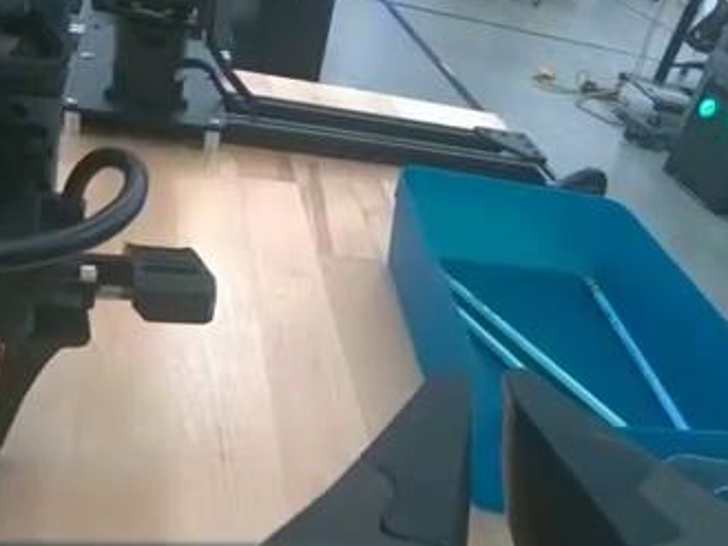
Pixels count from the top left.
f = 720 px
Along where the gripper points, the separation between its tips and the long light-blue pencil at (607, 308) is 0.40 metres.
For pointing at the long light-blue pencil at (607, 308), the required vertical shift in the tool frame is down.
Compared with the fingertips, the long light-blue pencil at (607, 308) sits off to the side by 0.13 metres right.
